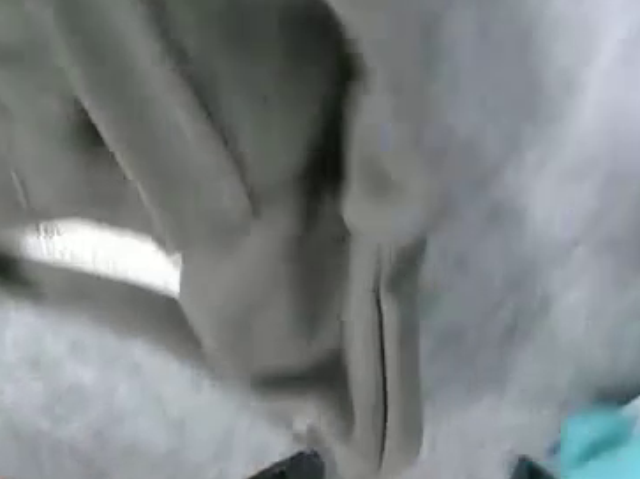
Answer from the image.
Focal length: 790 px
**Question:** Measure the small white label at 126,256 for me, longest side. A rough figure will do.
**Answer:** 4 centimetres

